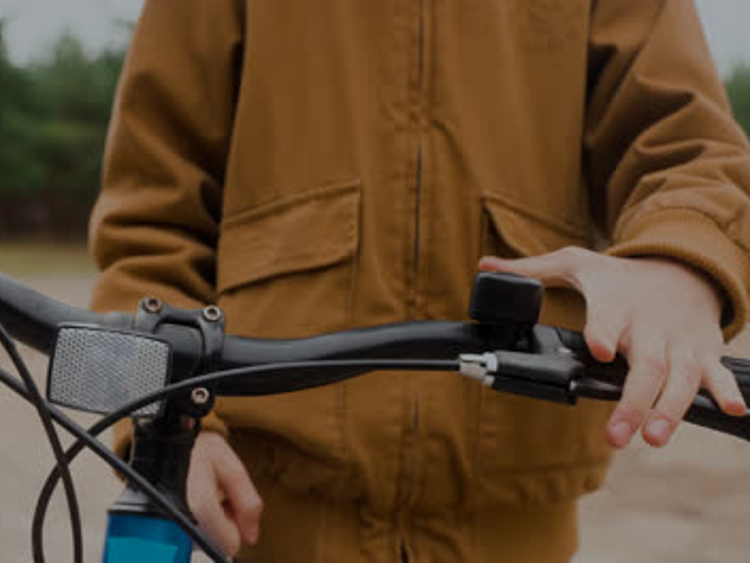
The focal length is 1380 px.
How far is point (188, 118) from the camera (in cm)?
93.5
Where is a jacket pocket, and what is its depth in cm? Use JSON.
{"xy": [529, 421], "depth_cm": 88.9}
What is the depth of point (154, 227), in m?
0.918
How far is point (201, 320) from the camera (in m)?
0.677
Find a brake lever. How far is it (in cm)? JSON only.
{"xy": [595, 384], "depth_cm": 65.8}
